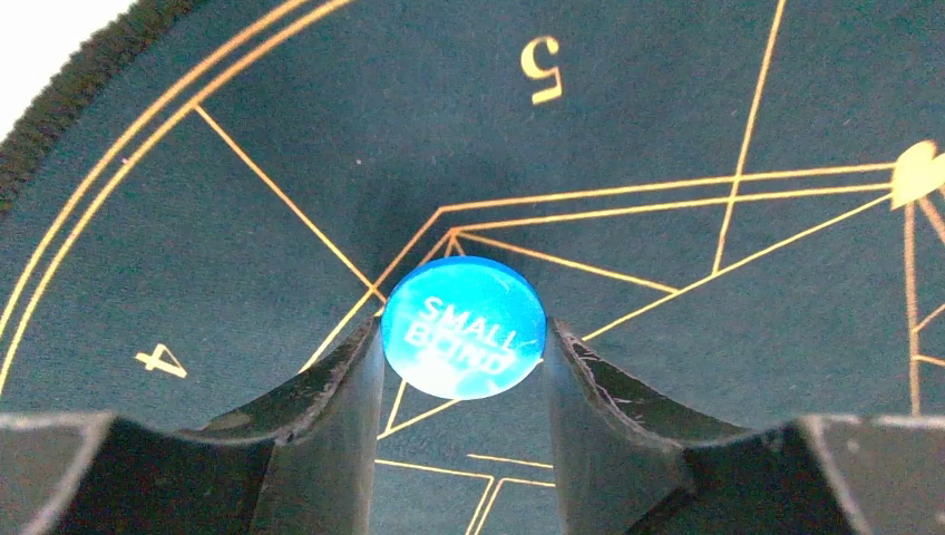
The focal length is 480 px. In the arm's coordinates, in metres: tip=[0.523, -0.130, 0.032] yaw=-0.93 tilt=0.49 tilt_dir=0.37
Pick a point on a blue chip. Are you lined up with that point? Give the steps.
Blue chip: pixel (463, 326)
Spot straight below the gripper: (468, 325)
Offset right in the picture ≈ -0.003 m
Offset up in the picture ≈ 0.005 m
Picture right, in the arm's axes = (cos(yaw), sin(yaw)) = (cos(-0.93), sin(-0.93)) = (0.598, -0.802)
Picture up, in the arm's axes = (-sin(yaw), cos(yaw)) = (0.802, 0.598)
Move = offset right * picture right + offset up * picture up = -0.003 * (0.598, -0.802) + 0.005 * (0.802, 0.598) = (0.002, 0.005) m
Target = tip + move = (0.523, -0.130) + (0.002, 0.005) = (0.525, -0.125) m
Length of the move = sqrt(0.002^2 + 0.005^2) = 0.005 m
Lined up (within 0.02 m)? 0.005 < 0.02, so yes
